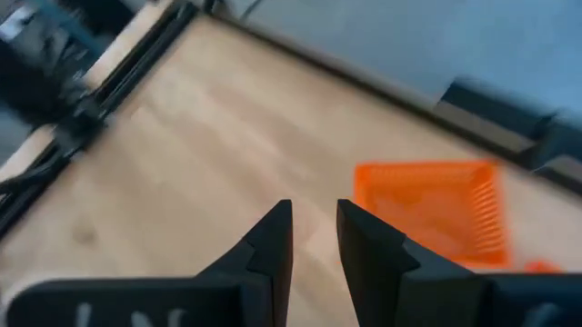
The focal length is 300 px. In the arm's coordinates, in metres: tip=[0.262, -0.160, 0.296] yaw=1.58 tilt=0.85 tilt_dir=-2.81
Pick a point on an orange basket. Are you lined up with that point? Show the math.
Orange basket: at (433, 198)
Going straight down, the gripper lands at: (384, 275)
Offset right in the image ~ 0.073 m
Offset up in the image ~ 0.090 m
Image right, in the arm's axes = (cos(yaw), sin(yaw)) = (cos(1.58), sin(1.58)) = (-0.009, 1.000)
Image up, in the arm's axes = (-sin(yaw), cos(yaw)) = (-1.000, -0.009)
Move = offset right * image right + offset up * image up = 0.073 * (-0.009, 1.000) + 0.090 * (-1.000, -0.009) = (-0.091, 0.072) m
Target = tip + move = (0.262, -0.160) + (-0.091, 0.072) = (0.171, -0.088) m
Length of the move = sqrt((-0.091)**2 + 0.072**2) = 0.116 m
Lined up (within 0.02 m)? 0.116 >= 0.02, so no
